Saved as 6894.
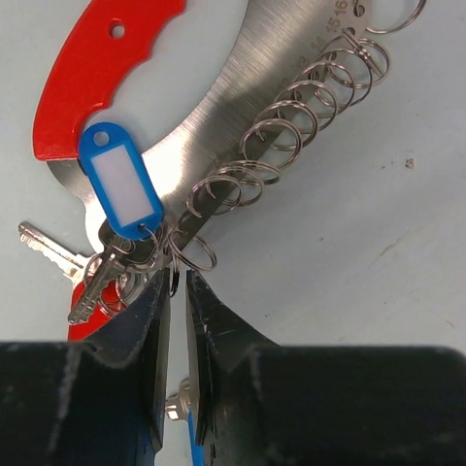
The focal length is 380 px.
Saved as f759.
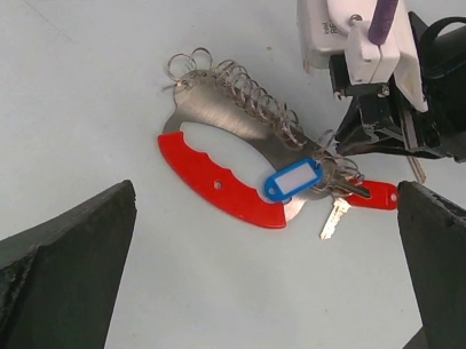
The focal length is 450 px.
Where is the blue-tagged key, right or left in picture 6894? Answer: left
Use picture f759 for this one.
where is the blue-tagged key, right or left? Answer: right
